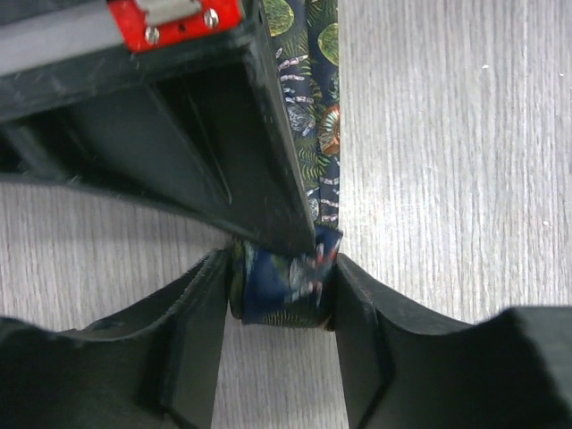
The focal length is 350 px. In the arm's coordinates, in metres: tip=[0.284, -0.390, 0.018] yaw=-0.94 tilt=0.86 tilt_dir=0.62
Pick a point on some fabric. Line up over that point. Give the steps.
Fabric: pixel (281, 290)
Going straight down, the gripper lands at: (278, 259)
Error right in the image ≈ 0.000 m
Error up in the image ≈ -0.008 m
Image right, in the arm's axes = (cos(yaw), sin(yaw)) = (cos(-0.94), sin(-0.94)) = (0.590, -0.808)
Image up, in the arm's axes = (-sin(yaw), cos(yaw)) = (0.808, 0.590)
Move = error right × image right + error up × image up = 0.000 × (0.590, -0.808) + (-0.008) × (0.808, 0.590) = (-0.006, -0.005) m
Target = tip + move = (0.284, -0.390) + (-0.006, -0.005) = (0.278, -0.395) m
Distance to move = √((-0.006)² + (-0.005)²) = 0.008 m
Lined up to begin with (within 0.02 m)? 0.008 < 0.02, so yes
